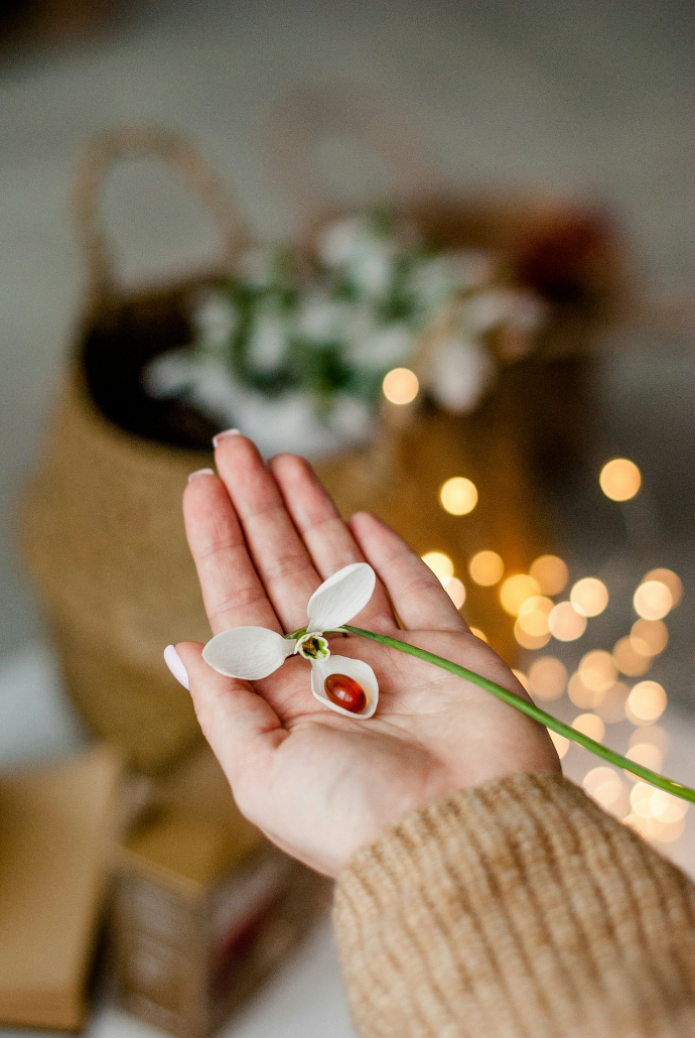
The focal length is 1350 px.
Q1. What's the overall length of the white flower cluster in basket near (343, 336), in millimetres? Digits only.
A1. 249

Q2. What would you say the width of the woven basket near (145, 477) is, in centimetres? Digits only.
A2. 34.8

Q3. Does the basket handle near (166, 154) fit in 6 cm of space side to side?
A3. Nope

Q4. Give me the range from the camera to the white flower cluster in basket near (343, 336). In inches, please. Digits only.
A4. 32.3

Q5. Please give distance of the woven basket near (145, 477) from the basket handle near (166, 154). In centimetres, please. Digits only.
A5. 23.3

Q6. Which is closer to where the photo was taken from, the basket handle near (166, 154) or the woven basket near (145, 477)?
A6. woven basket

